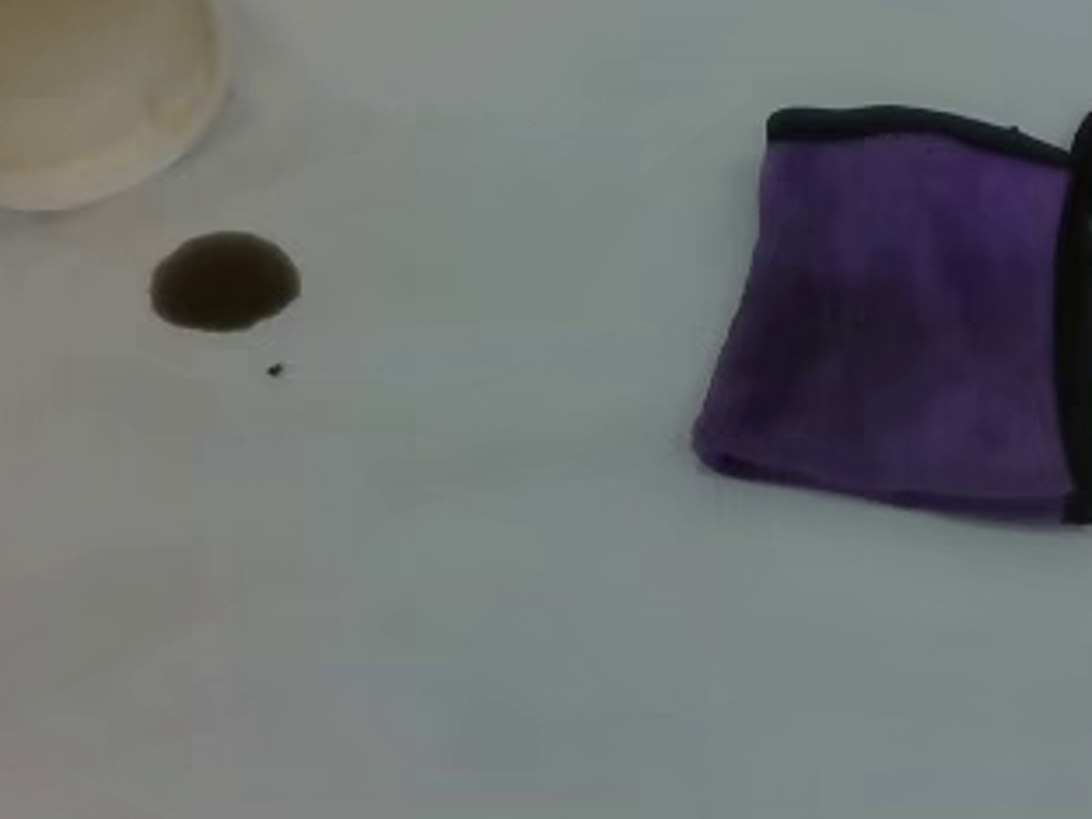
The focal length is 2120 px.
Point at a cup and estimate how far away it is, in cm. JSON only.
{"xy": [50, 36], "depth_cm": 61.7}
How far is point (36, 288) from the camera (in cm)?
59.4
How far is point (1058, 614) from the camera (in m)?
0.538
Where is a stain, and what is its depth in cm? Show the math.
Location: (222, 281)
Edge pixels: (152, 281), (299, 281)
Apparent span = 299 − 152 = 147 px
Real span ≈ 4.1 cm
Depth = focal length × real span ÷ apparent span = 2120 × 4.1 ÷ 147 = 59.1 cm
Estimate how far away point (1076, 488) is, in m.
0.552
